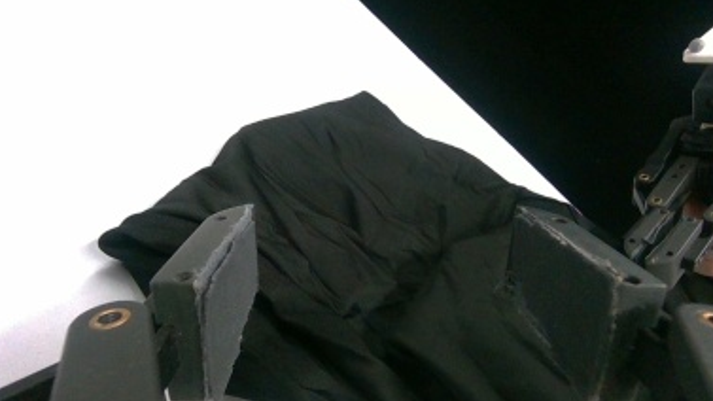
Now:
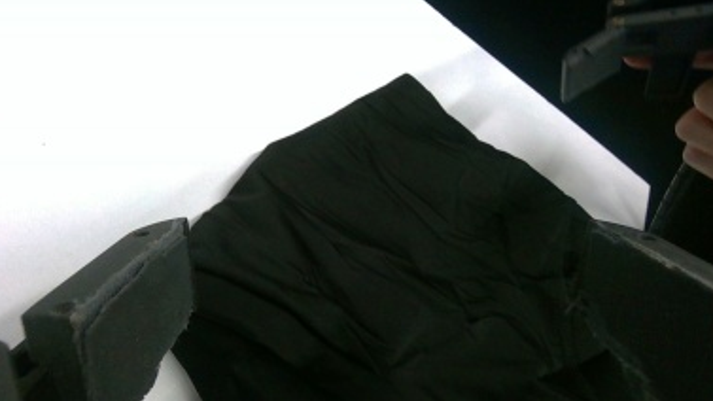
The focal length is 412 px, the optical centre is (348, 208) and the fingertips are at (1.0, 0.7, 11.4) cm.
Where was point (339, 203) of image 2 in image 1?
[305, 182]
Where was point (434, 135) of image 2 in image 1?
[390, 137]
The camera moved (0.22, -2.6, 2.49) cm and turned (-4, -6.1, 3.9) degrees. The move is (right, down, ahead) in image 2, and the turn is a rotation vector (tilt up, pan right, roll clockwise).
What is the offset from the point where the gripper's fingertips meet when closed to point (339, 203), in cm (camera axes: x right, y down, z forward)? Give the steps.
Match in image 1: (305, 182)
Lens distortion: small
Without the rotation = (305, 182) rotated by (4, 6.1, -3.9) degrees = (346, 155)
Shift in y = 155 - 203 = -48 px
Pixels from centre = 155 - 208 = -53 px
Depth = (focal length · move down - pixels from centre · move ahead) / shift = (412 · (-2.6) - (-53) · 2.49) / (-48) = (-1071.2 - (-131.97)) / (-48) = -939.23 / (-48) = 19.6 cm
Right of the camera = (x - centre x) · depth / focal length = (339 - 348) · 19.6 / 412 = -0.4 cm
Down from the camera = (y - centre y) · depth / focal length = (203 - 208) · 19.6 / 412 = -0.2 cm
Offset = (right, down, depth) - fingertips = (-0.4, -0.2, 19.6) - (1.0, 0.7, 11.4) = (-1.4, -0.9, 8.2) cm
Between the fingers? no
